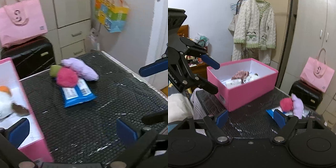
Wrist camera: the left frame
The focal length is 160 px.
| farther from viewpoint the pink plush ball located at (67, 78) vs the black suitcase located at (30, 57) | black suitcase |
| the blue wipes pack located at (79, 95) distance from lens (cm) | 40.9 |
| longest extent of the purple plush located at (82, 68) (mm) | 107 |
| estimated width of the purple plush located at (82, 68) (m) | 0.038 |
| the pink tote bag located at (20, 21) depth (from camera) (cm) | 90.4 |
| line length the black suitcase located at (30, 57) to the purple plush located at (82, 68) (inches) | 24.3 |
